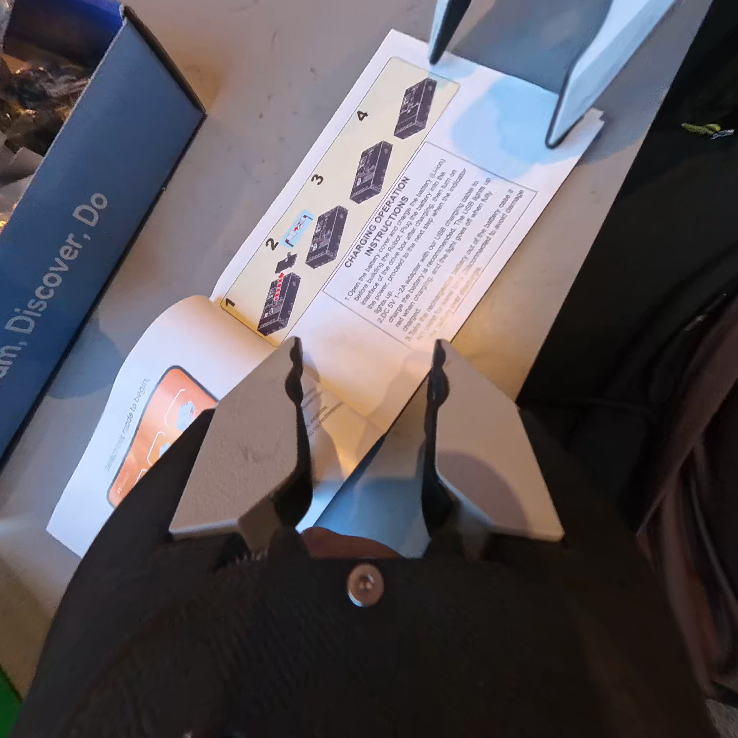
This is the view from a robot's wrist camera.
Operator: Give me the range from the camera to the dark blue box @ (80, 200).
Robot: That's 17.1 centimetres.
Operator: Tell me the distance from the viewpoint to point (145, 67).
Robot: It's 16.7 centimetres away.
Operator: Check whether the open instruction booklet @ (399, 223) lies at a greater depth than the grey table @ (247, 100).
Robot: No
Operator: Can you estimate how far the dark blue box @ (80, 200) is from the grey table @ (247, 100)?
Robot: roughly 12.0 centimetres
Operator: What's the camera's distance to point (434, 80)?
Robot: Depth: 17.7 centimetres.
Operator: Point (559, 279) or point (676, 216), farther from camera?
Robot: Point (676, 216).
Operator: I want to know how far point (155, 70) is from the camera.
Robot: Close to 17.2 centimetres.
